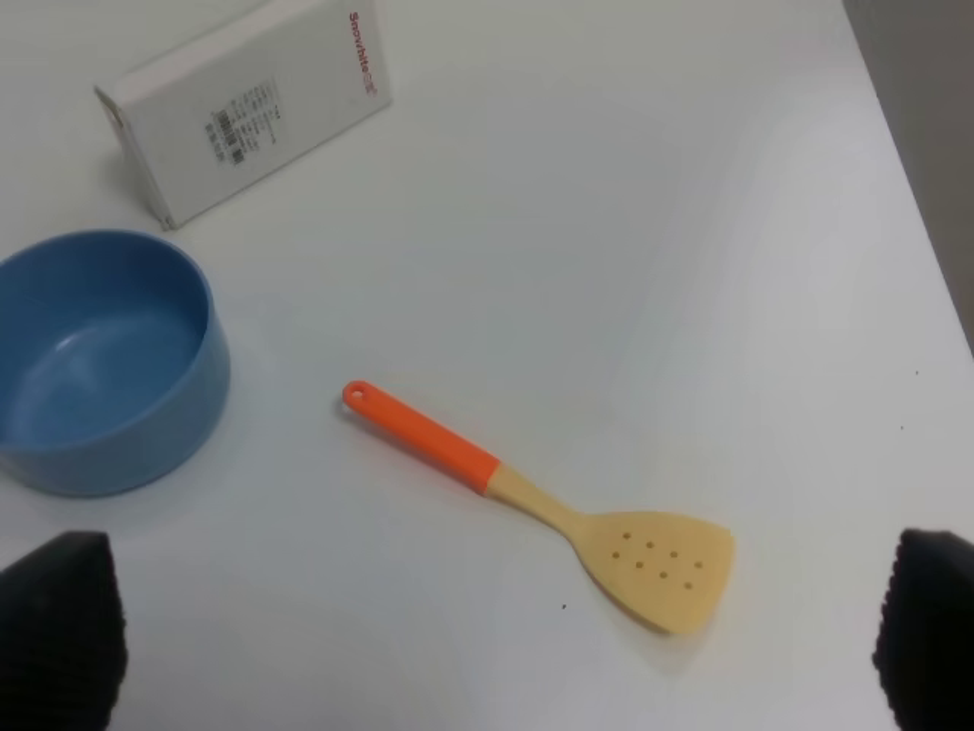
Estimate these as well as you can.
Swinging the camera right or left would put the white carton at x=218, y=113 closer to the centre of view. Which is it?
left

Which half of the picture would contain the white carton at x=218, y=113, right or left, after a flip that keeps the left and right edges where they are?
left

